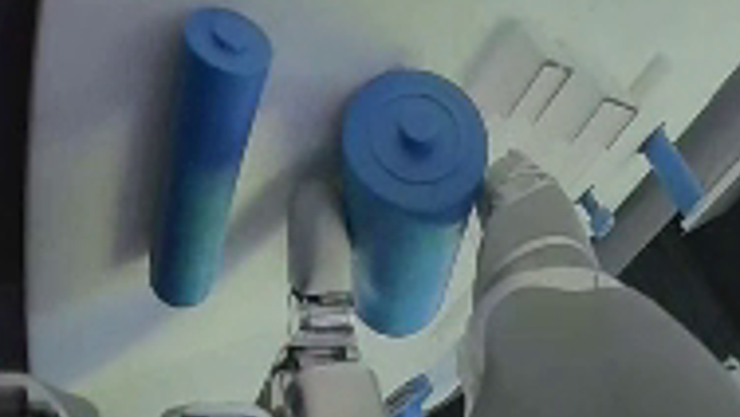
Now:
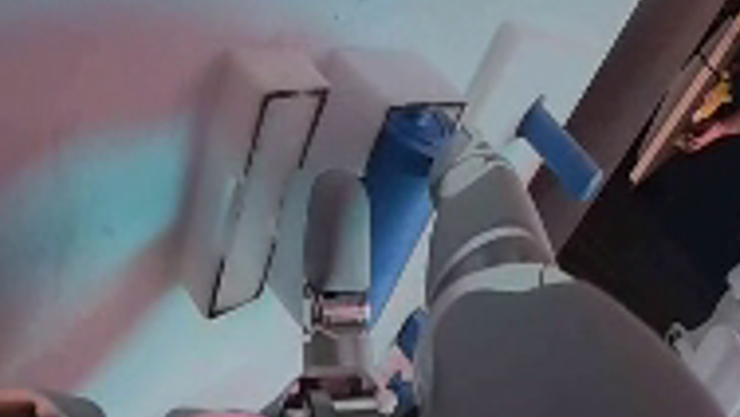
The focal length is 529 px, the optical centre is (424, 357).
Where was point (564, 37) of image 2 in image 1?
[689, 74]
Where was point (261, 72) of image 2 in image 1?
[538, 36]
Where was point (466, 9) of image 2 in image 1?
[641, 33]
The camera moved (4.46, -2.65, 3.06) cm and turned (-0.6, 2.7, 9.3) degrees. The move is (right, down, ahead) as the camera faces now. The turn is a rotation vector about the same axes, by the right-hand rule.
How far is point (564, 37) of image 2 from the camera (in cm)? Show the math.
In image 1: (689, 74)
Lens distortion: too large to triangulate
Estimated depth ≈ 22.4 cm
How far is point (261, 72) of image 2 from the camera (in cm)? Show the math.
In image 1: (538, 36)
Lens distortion: too large to triangulate
Estimated depth ≈ 9.6 cm
